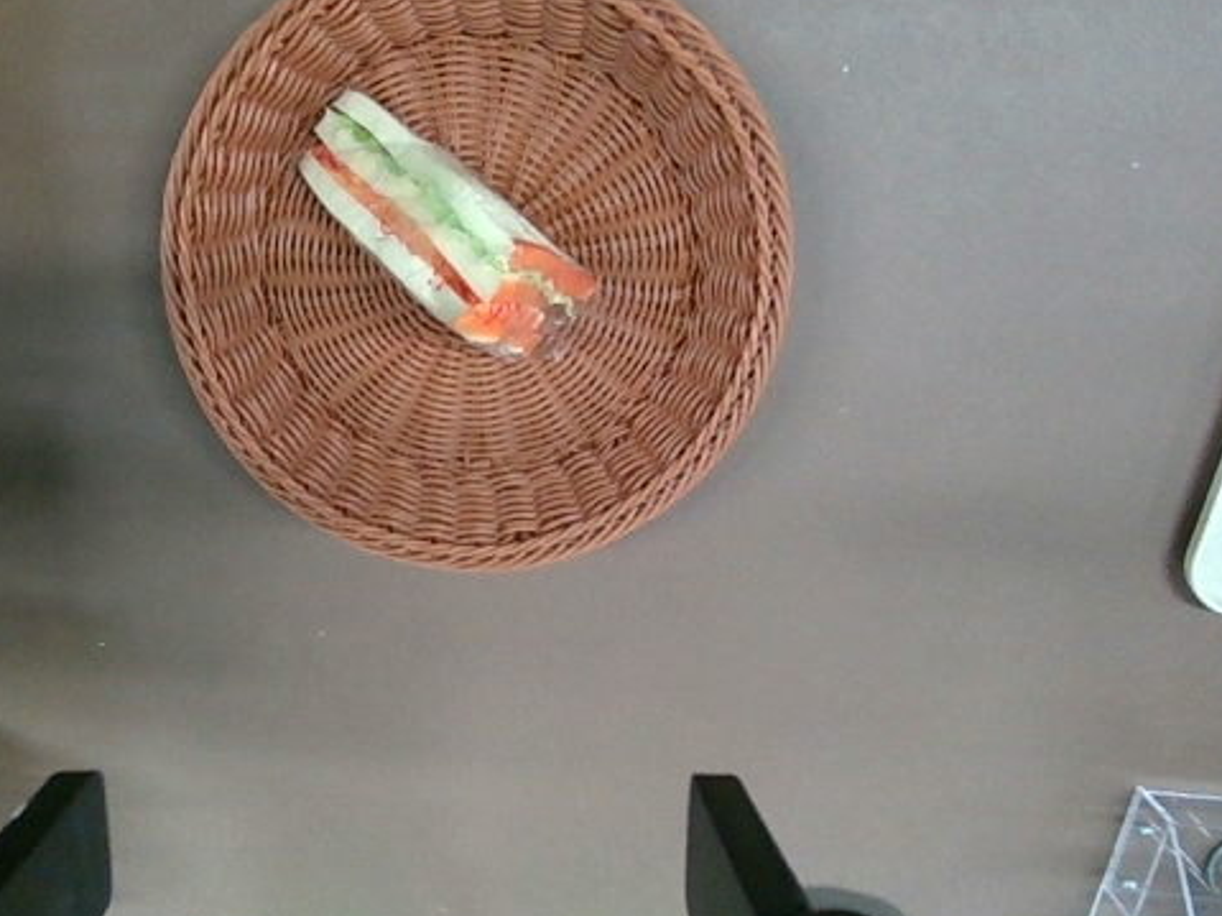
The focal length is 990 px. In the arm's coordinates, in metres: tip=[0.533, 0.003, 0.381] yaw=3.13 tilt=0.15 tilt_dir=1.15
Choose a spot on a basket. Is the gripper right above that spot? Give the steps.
Basket: at (526, 52)
Going straight down, the gripper lands at: (492, 358)
Gap right in the image ≈ 0.017 m
Gap up in the image ≈ 0.147 m
Image right, in the arm's axes = (cos(yaw), sin(yaw)) = (cos(3.13), sin(3.13)) = (-1.000, 0.012)
Image up, in the arm's axes = (-sin(yaw), cos(yaw)) = (-0.012, -1.000)
Move = gap right × image right + gap up × image up = 0.017 × (-1.000, 0.012) + 0.147 × (-0.012, -1.000) = (-0.019, -0.147) m
Goal = tip + move = (0.533, 0.003) + (-0.019, -0.147) = (0.514, -0.144) m
Length of the move = √((-0.019)² + (-0.147)²) = 0.148 m
Lined up (within 0.02 m)? 0.148 ≥ 0.02, so no
